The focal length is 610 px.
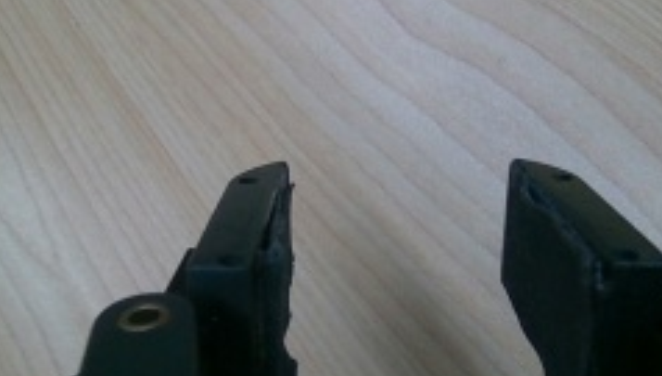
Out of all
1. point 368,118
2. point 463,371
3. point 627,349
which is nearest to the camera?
point 627,349

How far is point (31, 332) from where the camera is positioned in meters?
0.140

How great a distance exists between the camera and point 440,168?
0.144m

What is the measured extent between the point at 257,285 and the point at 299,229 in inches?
2.67

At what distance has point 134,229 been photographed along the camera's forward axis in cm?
14.6

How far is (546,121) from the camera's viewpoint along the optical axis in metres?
0.145

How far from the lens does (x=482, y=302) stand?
0.132 meters

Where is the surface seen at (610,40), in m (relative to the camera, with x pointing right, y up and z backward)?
(0.071, 0.038, -0.151)

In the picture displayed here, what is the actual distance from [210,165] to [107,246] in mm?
31

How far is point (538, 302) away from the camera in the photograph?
0.283ft

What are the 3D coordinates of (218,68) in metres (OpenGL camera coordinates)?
(-0.030, 0.032, -0.160)

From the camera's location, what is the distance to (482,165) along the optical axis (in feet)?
0.469

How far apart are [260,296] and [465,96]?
0.093 m

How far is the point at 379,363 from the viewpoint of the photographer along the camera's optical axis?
130 millimetres

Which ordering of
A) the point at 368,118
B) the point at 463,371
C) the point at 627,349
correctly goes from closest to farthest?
1. the point at 627,349
2. the point at 463,371
3. the point at 368,118

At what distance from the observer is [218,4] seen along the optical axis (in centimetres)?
16.7

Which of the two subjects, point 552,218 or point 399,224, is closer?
point 552,218

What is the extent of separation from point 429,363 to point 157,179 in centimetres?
7.8

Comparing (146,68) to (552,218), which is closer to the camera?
(552,218)

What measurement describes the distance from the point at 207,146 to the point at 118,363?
0.095 meters

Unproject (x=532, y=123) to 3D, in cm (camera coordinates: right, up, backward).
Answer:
(4.9, 1.6, -14.5)
